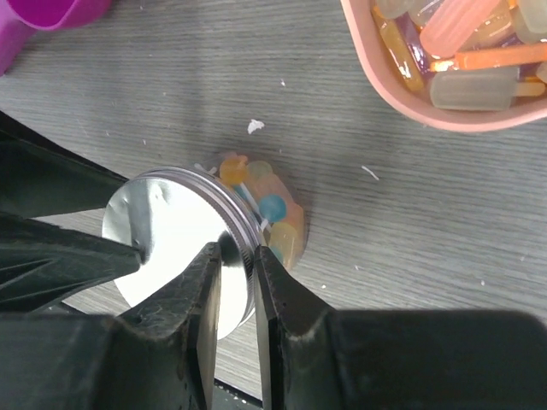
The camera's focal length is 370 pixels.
- how far is the jar near (220, 201) away from the gripper tips
A rough figure will do.
- About 2 cm.
- How far away is the magenta scoop near (10, 20) from the hand's fingertips? A rough figure will do.
- About 20 cm.
